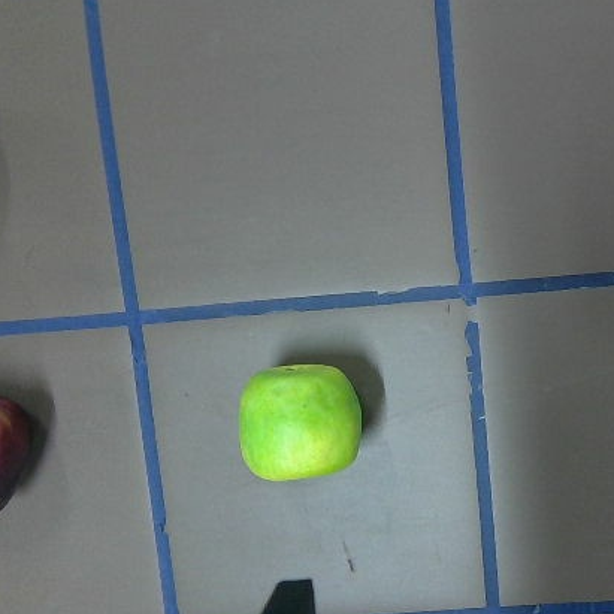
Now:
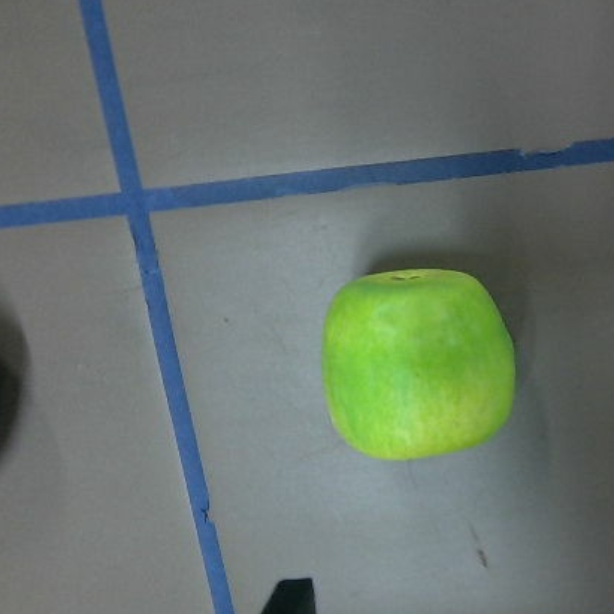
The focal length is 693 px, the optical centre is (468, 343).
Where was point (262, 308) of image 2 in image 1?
[210, 387]
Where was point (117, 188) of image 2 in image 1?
[123, 309]
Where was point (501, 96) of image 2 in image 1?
[365, 259]
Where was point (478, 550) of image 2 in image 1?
[350, 561]
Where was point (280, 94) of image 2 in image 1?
[229, 255]
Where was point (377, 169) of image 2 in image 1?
[287, 301]
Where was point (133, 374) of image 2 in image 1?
[123, 429]
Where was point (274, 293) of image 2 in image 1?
[218, 378]
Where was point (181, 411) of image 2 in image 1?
[152, 455]
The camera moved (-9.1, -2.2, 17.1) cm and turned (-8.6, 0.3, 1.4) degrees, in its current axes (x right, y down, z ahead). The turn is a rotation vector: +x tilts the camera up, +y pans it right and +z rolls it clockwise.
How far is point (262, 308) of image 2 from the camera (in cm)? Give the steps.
Same point in image 1: (210, 387)
Lens distortion: small
Corrected for the turn = (210, 387) rotated by (8.6, -0.3, -1.4) degrees = (205, 289)
Parallax in x = 205 − 262 = -57 px
Pixels from centre = 205 − 468 = -263 px
Depth = (focal length × move right − pixels from centre × move ahead) ÷ parallax = (693 × (-9.1) − (-263) × 17.1) ÷ (-57) = (-6306.3 − (-4497.3)) ÷ (-57) = -1809 ÷ (-57) = 31.7 cm
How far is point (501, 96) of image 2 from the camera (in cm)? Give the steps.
Same point in image 1: (365, 259)
Lens distortion: small
Corrected for the turn = (365, 259) rotated by (8.6, -0.3, -1.4) degrees = (355, 153)
Parallax in x = 355 − 501 = -146 px
Pixels from centre = 355 − 468 = -113 px
Depth = (focal length × move right − pixels from centre × move ahead) ÷ parallax = (693 × (-9.1) − (-113) × 17.1) ÷ (-146) = (-6306.3 − (-1932.3)) ÷ (-146) = -4374 ÷ (-146) = 30.0 cm
